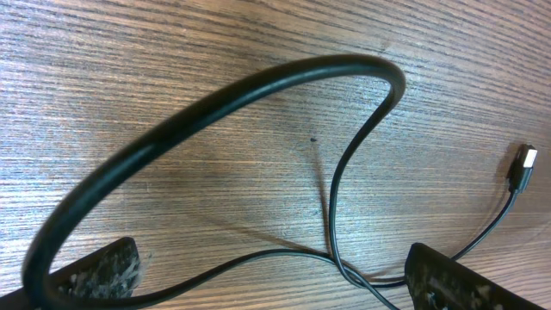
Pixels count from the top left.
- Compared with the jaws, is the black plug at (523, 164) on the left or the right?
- Right
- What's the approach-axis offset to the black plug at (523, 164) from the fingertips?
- 0.09 m
